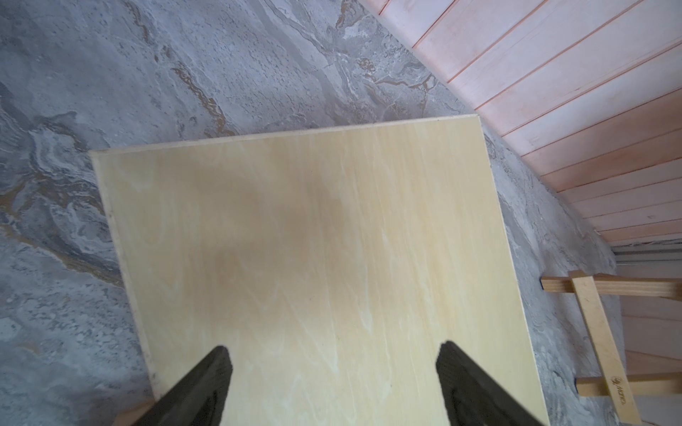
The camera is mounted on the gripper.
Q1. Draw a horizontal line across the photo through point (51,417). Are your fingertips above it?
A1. yes

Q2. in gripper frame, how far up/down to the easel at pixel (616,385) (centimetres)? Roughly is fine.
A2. 23 cm down

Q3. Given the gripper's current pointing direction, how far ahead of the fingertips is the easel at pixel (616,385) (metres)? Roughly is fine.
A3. 0.12 m

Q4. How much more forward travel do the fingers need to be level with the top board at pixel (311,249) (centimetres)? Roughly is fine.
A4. 7 cm

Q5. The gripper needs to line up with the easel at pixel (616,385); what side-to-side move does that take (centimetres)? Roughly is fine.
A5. 36 cm right

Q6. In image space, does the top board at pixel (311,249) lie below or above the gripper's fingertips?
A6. above

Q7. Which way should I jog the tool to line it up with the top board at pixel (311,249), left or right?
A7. left

